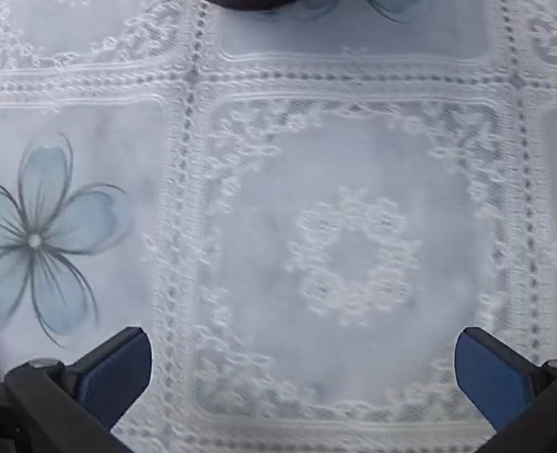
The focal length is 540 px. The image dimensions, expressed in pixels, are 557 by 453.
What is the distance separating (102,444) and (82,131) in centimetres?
17.0

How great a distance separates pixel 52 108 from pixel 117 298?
0.090 meters

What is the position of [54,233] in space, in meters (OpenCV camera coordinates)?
(-0.091, 0.003, 0.208)

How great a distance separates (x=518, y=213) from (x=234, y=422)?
12.7 cm

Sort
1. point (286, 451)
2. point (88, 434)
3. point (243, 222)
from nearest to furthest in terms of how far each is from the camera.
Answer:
1. point (88, 434)
2. point (286, 451)
3. point (243, 222)

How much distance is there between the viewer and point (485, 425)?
17.2cm

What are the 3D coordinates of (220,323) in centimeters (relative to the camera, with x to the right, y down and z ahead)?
(-2.1, 3.5, 19.2)

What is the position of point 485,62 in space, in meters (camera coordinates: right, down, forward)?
(0.082, -0.065, 0.200)

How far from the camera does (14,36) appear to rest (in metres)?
0.234

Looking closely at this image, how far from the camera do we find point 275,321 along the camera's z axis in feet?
0.622

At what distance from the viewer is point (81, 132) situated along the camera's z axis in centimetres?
21.6

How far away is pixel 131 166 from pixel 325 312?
0.094 meters

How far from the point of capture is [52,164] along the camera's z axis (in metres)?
0.215

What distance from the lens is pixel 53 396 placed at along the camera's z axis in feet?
0.282

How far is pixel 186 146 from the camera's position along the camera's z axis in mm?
209

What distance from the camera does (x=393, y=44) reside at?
0.678 feet

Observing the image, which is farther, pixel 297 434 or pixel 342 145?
pixel 342 145

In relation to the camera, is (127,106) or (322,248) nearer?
(322,248)

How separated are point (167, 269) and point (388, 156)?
0.091 metres

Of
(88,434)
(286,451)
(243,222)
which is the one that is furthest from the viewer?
(243,222)

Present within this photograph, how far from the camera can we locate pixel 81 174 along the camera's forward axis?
212 mm

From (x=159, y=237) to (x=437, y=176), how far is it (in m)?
0.106

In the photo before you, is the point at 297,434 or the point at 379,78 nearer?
the point at 297,434
